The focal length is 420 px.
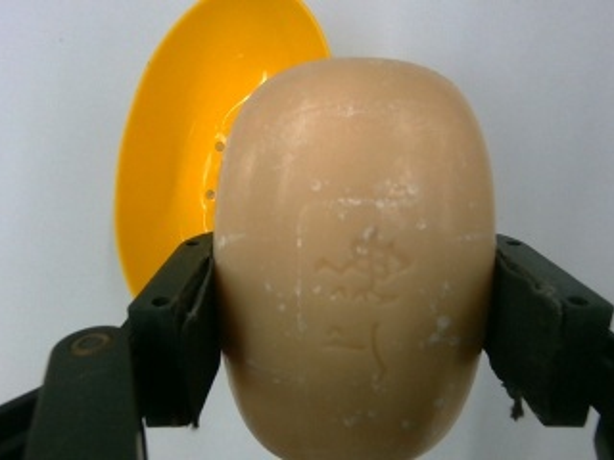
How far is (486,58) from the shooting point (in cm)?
18.2

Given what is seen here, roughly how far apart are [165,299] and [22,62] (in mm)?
213

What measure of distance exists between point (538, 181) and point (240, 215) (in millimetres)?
154

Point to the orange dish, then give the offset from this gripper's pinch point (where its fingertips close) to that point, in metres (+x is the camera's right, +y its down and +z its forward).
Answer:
[187, 135], offset (-0.060, -0.044, 0.054)

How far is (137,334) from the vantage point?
0.226 feet

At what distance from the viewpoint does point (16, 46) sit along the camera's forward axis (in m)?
0.21

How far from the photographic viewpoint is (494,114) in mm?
182

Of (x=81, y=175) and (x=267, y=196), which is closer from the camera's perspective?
(x=267, y=196)

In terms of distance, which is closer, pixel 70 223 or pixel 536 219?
pixel 536 219

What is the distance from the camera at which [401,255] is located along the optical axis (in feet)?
0.24

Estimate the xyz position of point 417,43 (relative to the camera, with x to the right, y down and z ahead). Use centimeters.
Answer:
(5.0, -8.4, 18.6)

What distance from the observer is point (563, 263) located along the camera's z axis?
0.18m

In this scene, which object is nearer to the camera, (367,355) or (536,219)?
(367,355)

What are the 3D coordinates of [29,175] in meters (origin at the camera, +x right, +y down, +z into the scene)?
(-0.143, -0.028, 0.215)

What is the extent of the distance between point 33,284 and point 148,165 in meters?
0.11

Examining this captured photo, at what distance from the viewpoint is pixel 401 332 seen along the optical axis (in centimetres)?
7.4

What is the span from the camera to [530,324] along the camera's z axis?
74 millimetres

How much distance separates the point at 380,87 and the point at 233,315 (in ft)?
0.17
